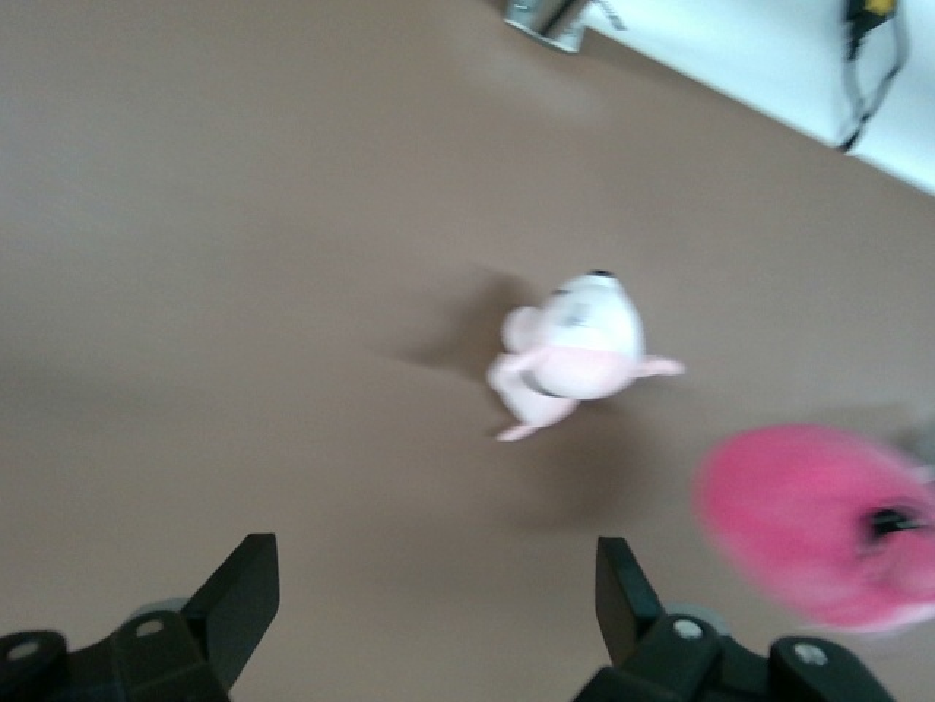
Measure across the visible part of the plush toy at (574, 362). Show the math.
True size: about 9.4 cm
Edge pixels: (548, 298), (589, 398)
Size in the image = sqrt((589 - 548)^2 + (398 - 298)^2) = 108 px
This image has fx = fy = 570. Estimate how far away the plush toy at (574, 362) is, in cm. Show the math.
Distance from the camera = focal length * true size / size in the image = 570 * 9.4 / 108 = 49.6 cm
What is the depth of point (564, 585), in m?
0.646
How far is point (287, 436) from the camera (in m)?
0.560
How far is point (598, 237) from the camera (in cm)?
62.1
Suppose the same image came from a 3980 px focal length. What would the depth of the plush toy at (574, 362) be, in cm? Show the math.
Distance from the camera = focal length * true size / size in the image = 3980 * 9.4 / 108 = 346.4 cm
